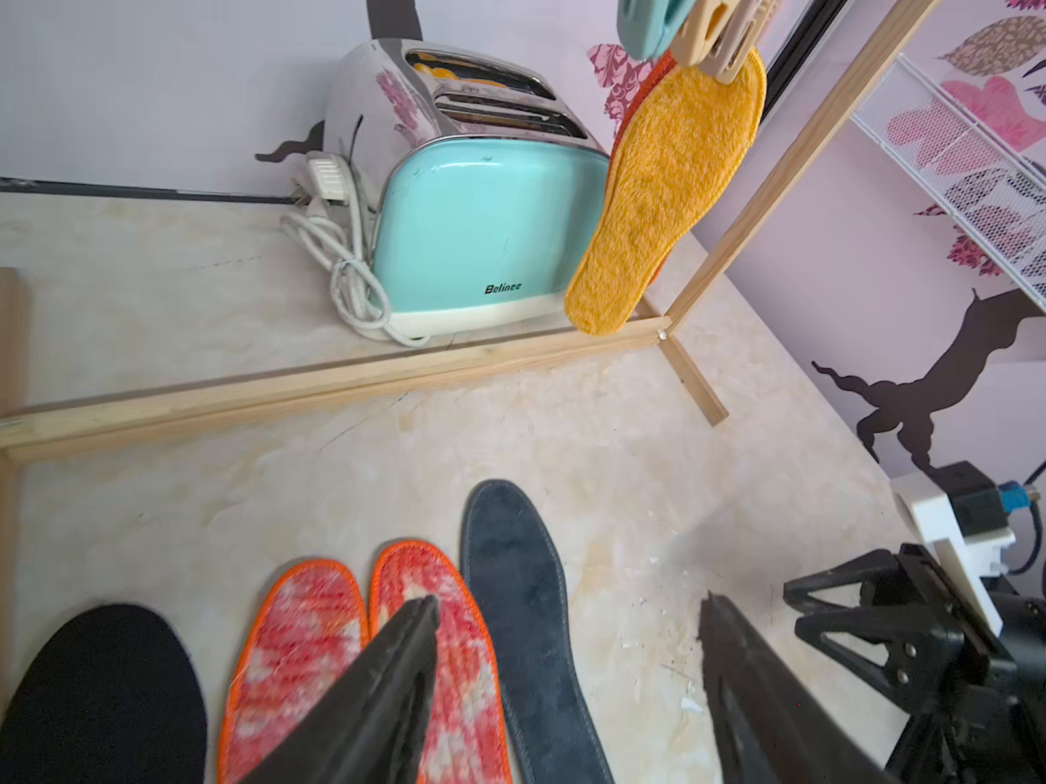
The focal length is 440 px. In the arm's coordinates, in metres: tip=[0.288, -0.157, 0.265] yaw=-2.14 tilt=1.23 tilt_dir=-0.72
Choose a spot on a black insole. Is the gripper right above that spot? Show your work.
Black insole: pixel (105, 717)
Going straight down, the gripper lands at: (403, 733)
Offset right in the image ~ -0.148 m
Offset up in the image ~ 0.001 m
Image right, in the arm's axes = (cos(yaw), sin(yaw)) = (cos(-2.14), sin(-2.14)) = (-0.539, -0.842)
Image up, in the arm's axes = (-sin(yaw), cos(yaw)) = (0.842, -0.539)
Move = offset right * image right + offset up * image up = -0.148 * (-0.539, -0.842) + 0.001 * (0.842, -0.539) = (0.081, 0.124) m
Target = tip + move = (0.288, -0.157) + (0.081, 0.124) = (0.369, -0.033) m
Distance to move = sqrt(0.081**2 + 0.124**2) = 0.148 m
Lined up (within 0.02 m)? 0.148 >= 0.02, so no
